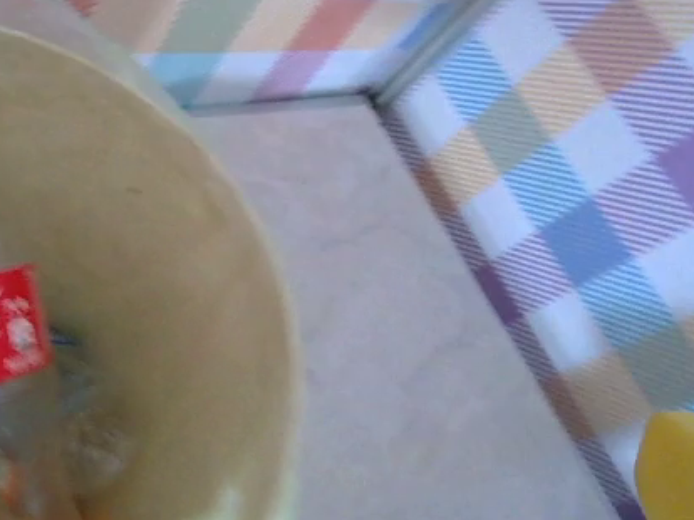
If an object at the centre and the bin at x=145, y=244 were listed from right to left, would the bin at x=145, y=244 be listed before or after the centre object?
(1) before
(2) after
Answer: 2
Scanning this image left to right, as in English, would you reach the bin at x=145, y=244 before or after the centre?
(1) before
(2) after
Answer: 1
